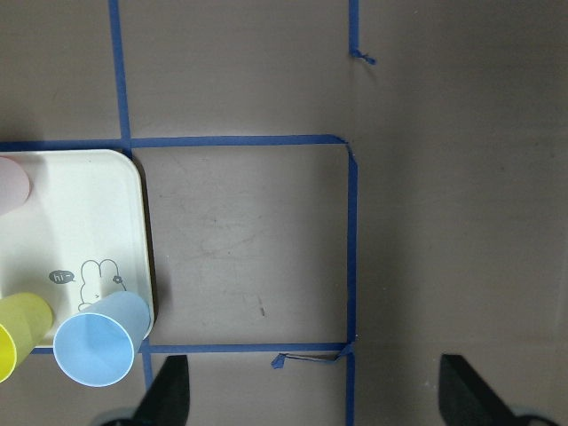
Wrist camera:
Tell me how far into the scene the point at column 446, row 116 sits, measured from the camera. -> approximately 42.8 centimeters
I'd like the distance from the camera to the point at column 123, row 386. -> approximately 49.5 centimeters
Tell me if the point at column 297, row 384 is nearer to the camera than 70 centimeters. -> yep
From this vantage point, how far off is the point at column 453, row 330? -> approximately 47.6 centimeters
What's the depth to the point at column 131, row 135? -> approximately 43.4 centimeters
